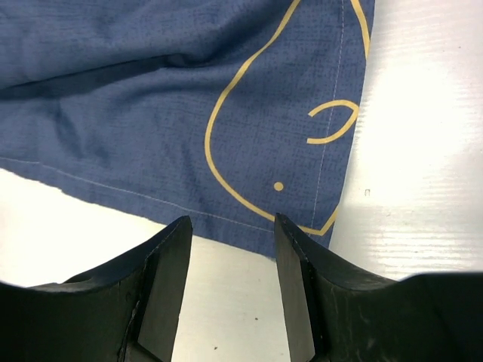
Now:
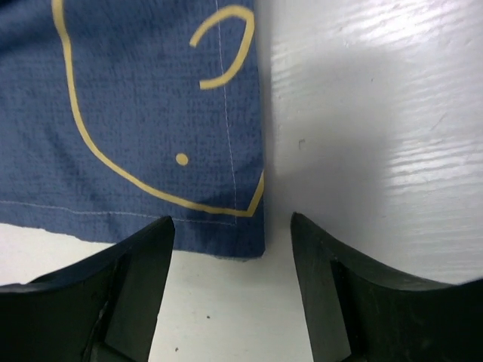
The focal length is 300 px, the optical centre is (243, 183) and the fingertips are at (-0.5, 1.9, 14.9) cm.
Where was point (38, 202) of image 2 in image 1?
[154, 195]
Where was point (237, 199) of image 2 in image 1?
[314, 221]
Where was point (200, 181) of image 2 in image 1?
[287, 204]
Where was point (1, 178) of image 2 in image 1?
[135, 172]
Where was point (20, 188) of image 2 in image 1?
[147, 182]
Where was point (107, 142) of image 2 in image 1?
[223, 163]
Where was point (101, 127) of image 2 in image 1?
[222, 152]
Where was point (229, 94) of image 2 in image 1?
[327, 150]
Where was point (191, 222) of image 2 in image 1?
[272, 232]
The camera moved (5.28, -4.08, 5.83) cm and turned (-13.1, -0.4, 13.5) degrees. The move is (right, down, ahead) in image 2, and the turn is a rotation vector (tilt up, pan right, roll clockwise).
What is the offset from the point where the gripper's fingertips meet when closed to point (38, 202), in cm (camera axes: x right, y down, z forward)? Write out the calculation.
In image 1: (154, 195)
Lens distortion: small
Corrected for the turn = (154, 195) rotated by (13.1, 0.4, -13.5) degrees = (153, 147)
Parallax in x = 153 - 38 = 115 px
Pixels from centre = 153 - 243 = -90 px
Depth = (focal length × move right - pixels from centre × move ahead) / parallax = (300 × 5.28 - (-90) × 5.83) / 115 = (1584 - (-524.7)) / 115 = 2108.7 / 115 = 18.3 cm
Right of the camera ≈ -12.7 cm
Down from the camera ≈ 1.2 cm
From the fingertips = (right, down, depth) - fingertips = (-12.7, 1.2, 18.3) - (-0.5, 1.9, 14.9) = (-12.2, -0.7, 3.4) cm
Between the fingers? no
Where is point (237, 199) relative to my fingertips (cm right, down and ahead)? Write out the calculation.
In image 1: (314, 221)
Lens distortion: small
Corrected for the turn = (314, 221) rotated by (13.1, 0.4, -13.5) degrees = (315, 135)
Parallax in x = 315 - 237 = 78 px
Pixels from centre = 315 - 243 = 72 px
Depth = (focal length × move right - pixels from centre × move ahead) / parallax = (300 × 5.28 - 72 × 5.83) / 78 = (1584 - 419.76) / 78 = 1164.24 / 78 = 14.9 cm
Right of the camera = (x - centre x) × depth / focal length = (237 - 243) × 14.9 / 300 = -0.3 cm
Down from the camera = (y - centre y) × depth / focal length = (199 - 183) × 14.9 / 300 = 0.8 cm
From the fingertips = (right, down, depth) - fingertips = (-0.3, 0.8, 14.9) - (-0.5, 1.9, 14.9) = (0.2, -1.1, 0.0) cm
Between the fingers? maybe
